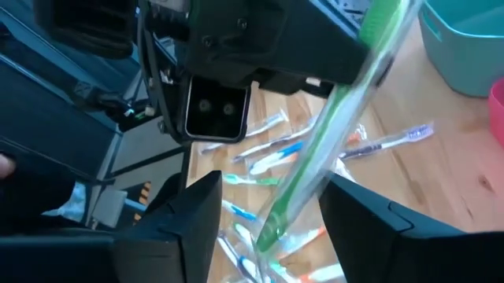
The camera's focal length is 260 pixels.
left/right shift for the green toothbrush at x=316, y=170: Right: 14 millimetres
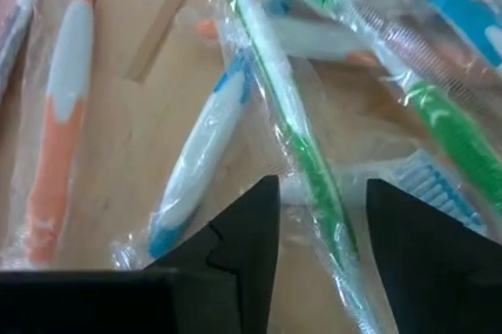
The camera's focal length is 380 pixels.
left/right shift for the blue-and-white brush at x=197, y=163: Left: 41 millimetres
